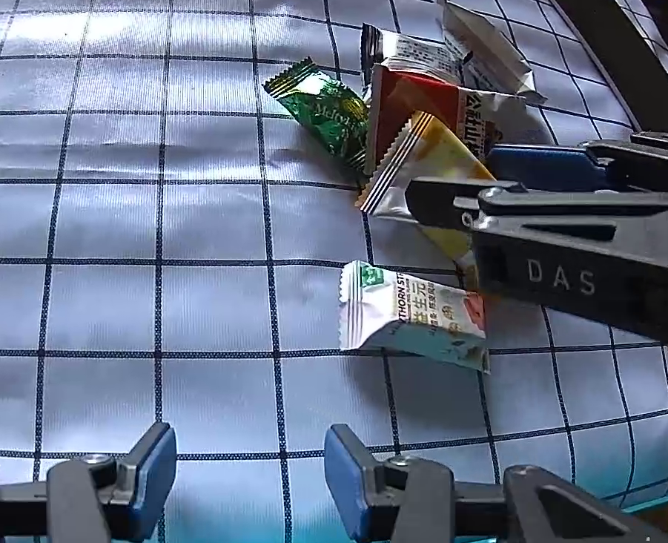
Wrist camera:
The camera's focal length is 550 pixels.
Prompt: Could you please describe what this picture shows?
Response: Several small wrapped snacks lie on a pale surface with a dark grid pattern, with black and blue gripper jaws reaching in from the right and the bottom edge.

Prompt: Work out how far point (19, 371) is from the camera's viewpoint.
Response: 6.5 inches

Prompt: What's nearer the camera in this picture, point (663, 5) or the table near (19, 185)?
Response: the table near (19, 185)

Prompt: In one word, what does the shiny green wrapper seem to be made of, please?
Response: Plastic

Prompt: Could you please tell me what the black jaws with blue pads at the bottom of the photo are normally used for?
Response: Gripping and picking up objects

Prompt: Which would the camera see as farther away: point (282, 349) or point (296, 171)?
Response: point (296, 171)

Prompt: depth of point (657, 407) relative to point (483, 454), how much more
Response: 1.5 inches

